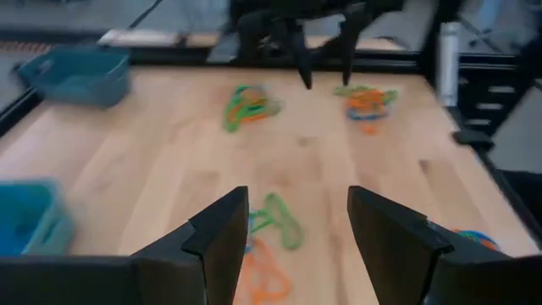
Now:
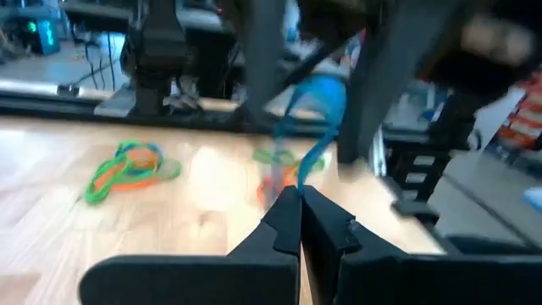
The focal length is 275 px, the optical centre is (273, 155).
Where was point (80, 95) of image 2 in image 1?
[191, 43]
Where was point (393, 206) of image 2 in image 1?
[452, 134]
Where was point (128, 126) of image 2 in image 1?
[237, 69]
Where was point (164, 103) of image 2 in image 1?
[259, 46]
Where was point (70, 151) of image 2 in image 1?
[203, 92]
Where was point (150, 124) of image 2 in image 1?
[249, 66]
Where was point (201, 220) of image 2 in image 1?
[302, 143]
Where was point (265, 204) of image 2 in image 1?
[346, 132]
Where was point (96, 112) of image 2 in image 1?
[210, 59]
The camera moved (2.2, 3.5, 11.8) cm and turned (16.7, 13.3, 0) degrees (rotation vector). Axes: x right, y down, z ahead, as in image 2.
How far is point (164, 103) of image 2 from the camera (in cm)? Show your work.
Match in image 1: (259, 46)
Lens distortion: small
Corrected for the turn = (259, 46) rotated by (-16.7, -13.3, 0) degrees = (196, 129)
Parallax in x = 196 − 164 = 32 px
Pixels from centre = 196 − 273 = -77 px
Depth = (focal length × move right − pixels from centre × move ahead) ÷ parallax = (275 × 2.2 − (-77) × 11.8) ÷ 32 = (605 − (-908.6)) ÷ 32 = 1513.6 ÷ 32 = 47.3 cm
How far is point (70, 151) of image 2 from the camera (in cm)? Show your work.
Match in image 1: (203, 92)
Lens distortion: small
Corrected for the turn = (203, 92) rotated by (-16.7, -13.3, 0) degrees = (132, 172)
Parallax in x = 132 − 70 = 62 px
Pixels from centre = 132 − 273 = -141 px
Depth = (focal length × move right − pixels from centre × move ahead) ÷ parallax = (275 × 2.2 − (-141) × 11.8) ÷ 62 = (605 − (-1663.8)) ÷ 62 = 2268.8 ÷ 62 = 36.6 cm
